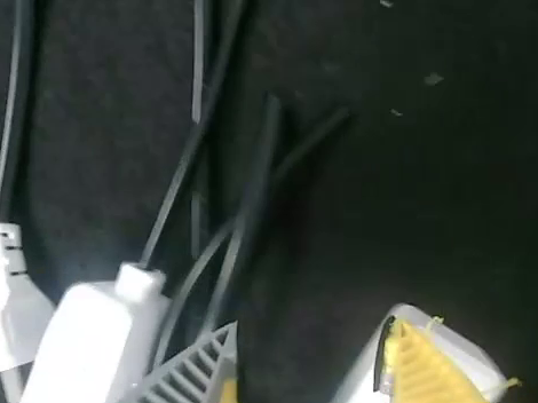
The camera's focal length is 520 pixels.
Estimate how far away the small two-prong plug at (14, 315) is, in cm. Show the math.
Physical span ≈ 3.8 cm
Opposite edges: (12, 368), (18, 226)
Apparent span = sqrt((18 - 12)^2 + (368 - 226)^2) = 142 px
Depth = focal length * physical span / apparent span = 520 * 3.8 / 142 = 13.9 cm
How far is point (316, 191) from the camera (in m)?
0.138
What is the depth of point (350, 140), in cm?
13.5
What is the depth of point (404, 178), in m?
0.136
